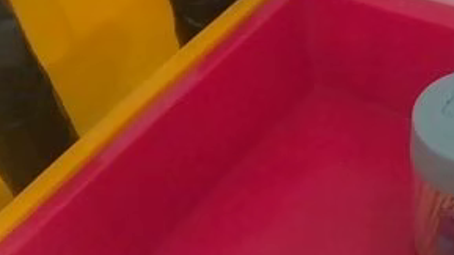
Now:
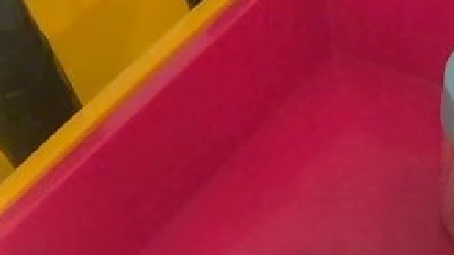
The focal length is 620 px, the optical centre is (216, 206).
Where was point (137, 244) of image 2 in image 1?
out of view
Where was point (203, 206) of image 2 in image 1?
[192, 231]
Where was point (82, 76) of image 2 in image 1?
[77, 103]
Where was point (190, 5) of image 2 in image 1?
[181, 43]
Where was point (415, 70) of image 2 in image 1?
[390, 104]
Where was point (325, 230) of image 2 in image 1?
[306, 254]
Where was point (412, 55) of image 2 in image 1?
[387, 91]
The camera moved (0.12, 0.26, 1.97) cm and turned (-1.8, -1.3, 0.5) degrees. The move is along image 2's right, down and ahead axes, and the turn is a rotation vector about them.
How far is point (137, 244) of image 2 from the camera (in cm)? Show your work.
Same point in image 1: out of view, so can't triangulate
Depth ≈ 29.1 cm
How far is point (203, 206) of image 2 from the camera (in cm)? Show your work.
Same point in image 1: (192, 231)
Lens distortion: small
Corrected for the turn = (192, 231) rotated by (1.8, 1.3, -0.5) degrees = (206, 212)
Parallax in y = 212 - 206 = 6 px, too small to triangulate
Depth ≈ 30.5 cm
